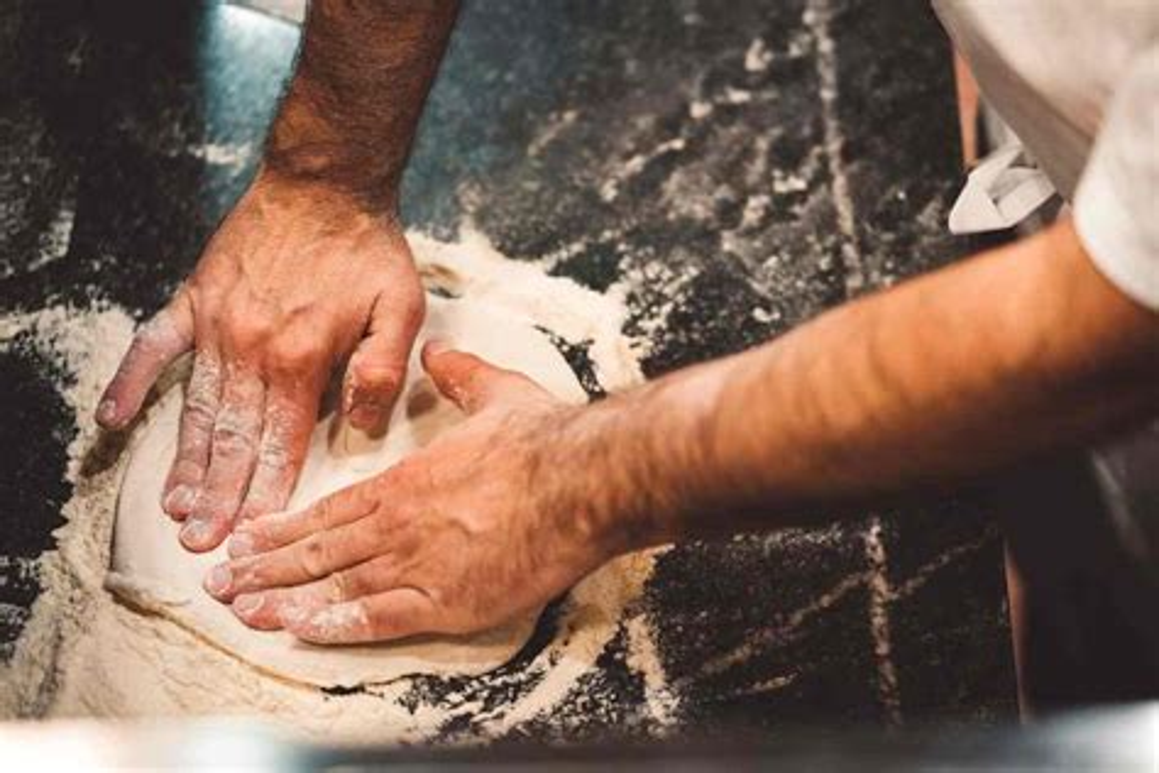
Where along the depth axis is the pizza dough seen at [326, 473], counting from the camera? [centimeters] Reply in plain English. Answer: Close to 109.4cm.
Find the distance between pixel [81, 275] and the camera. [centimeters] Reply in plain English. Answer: Roughly 119.4cm.
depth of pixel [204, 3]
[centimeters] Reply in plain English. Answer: Approximately 130.6cm.
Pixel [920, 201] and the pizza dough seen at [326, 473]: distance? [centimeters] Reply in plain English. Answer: Looks like 42.4cm.
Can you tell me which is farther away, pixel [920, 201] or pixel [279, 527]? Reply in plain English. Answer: Pixel [920, 201] is deeper.
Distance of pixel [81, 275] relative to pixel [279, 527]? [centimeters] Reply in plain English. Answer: 24.7cm
